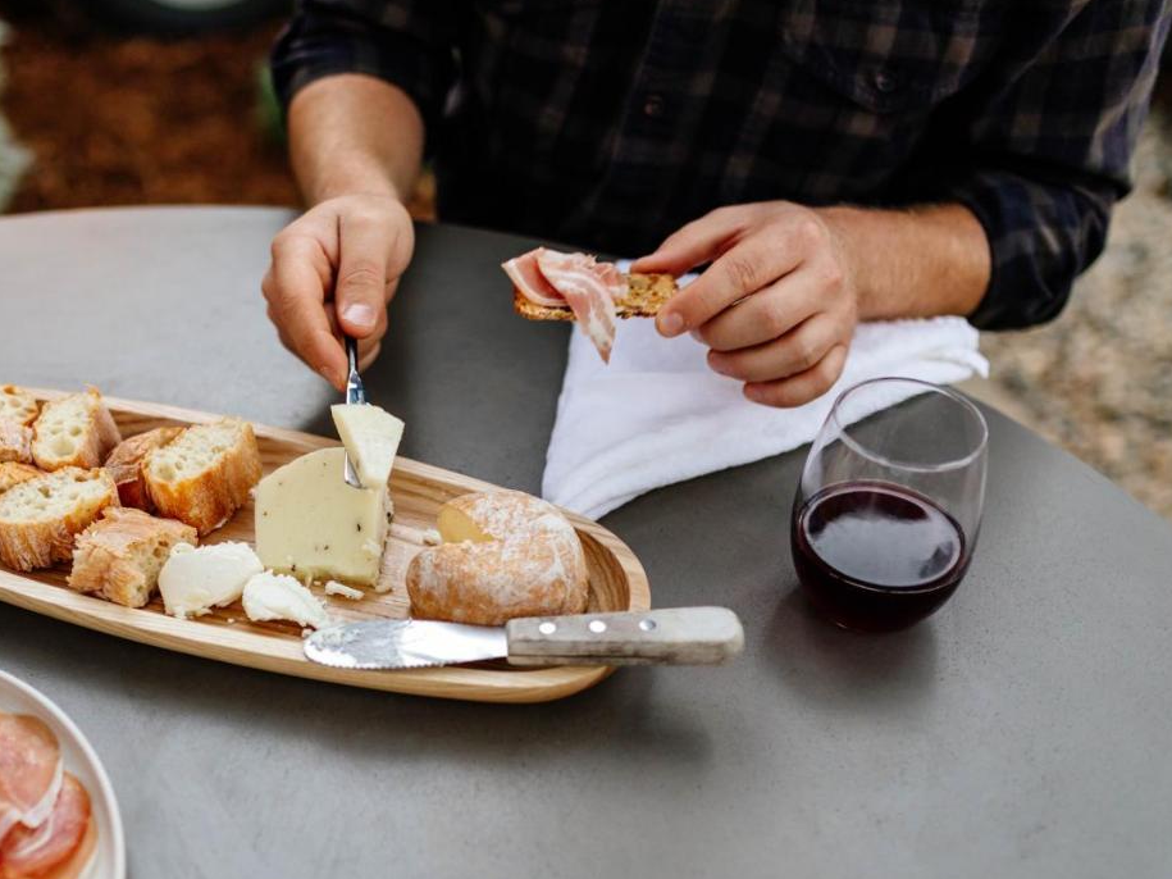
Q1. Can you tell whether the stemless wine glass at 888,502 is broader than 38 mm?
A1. yes

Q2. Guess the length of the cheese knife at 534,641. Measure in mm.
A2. 204

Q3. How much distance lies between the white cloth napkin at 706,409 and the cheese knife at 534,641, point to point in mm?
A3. 235

